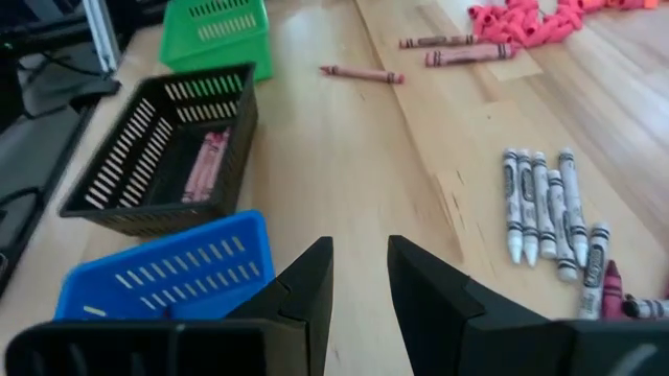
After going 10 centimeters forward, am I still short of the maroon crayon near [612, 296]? no
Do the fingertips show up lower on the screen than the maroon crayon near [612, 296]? no
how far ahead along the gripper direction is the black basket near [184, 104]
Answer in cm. 23.6
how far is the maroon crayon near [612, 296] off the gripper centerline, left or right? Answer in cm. 13.7 to the right
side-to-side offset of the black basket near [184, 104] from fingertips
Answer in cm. 15.2 to the left
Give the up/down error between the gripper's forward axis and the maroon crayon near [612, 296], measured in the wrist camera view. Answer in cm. 5.9 down
